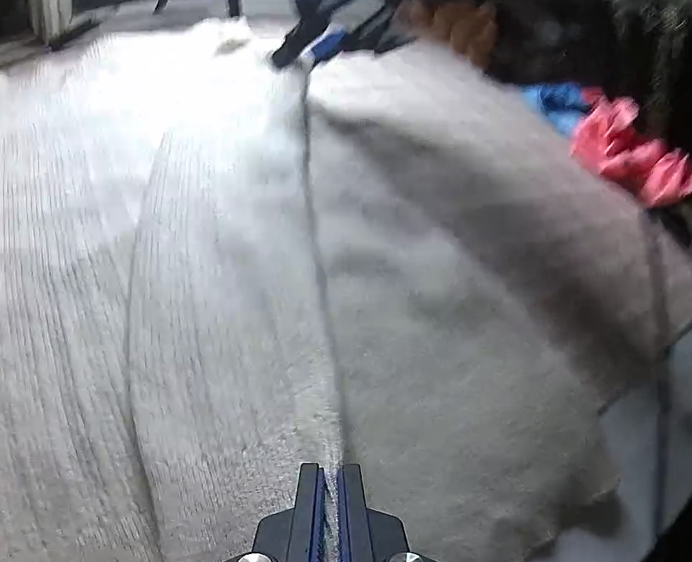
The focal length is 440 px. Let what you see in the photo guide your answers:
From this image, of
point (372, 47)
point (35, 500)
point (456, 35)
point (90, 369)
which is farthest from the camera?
point (372, 47)

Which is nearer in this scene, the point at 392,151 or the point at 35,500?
the point at 35,500

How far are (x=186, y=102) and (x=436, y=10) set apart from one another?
0.195m

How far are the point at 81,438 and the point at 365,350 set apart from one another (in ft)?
0.409

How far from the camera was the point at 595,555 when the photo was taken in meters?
0.147

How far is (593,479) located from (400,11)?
0.901ft

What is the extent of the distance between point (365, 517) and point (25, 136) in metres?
0.372

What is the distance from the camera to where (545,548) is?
144mm

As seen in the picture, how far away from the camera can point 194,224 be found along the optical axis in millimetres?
213

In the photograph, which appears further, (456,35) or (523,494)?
(456,35)

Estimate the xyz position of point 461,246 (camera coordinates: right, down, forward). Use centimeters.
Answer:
(6.8, -2.2, 25.7)

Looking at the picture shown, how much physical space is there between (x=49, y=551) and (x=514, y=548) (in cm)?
17.8

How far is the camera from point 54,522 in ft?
0.390

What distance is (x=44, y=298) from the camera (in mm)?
184

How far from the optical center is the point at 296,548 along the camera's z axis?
7.4 cm

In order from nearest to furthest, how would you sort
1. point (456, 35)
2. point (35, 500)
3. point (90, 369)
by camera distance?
point (35, 500)
point (90, 369)
point (456, 35)

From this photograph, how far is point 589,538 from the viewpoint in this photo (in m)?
0.152

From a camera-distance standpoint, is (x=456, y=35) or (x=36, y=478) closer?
(x=36, y=478)

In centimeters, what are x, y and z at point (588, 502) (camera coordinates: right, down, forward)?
(11.2, 9.6, 16.0)

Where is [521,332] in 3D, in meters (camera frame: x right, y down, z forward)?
(0.090, 0.024, 0.214)

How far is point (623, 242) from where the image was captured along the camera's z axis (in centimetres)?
31.2

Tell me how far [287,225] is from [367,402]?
0.102m

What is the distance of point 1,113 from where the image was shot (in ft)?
0.997
